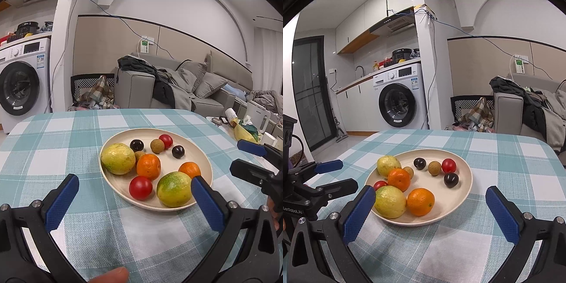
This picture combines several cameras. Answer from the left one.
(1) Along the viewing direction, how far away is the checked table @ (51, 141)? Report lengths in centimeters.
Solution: 24.9cm
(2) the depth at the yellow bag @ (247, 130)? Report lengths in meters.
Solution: 0.553m
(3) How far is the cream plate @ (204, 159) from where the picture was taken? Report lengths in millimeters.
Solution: 239mm
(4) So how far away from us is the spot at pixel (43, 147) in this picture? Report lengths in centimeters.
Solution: 22.7cm
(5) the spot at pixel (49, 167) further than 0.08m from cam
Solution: yes
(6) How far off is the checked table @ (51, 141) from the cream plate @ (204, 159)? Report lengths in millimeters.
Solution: 326mm
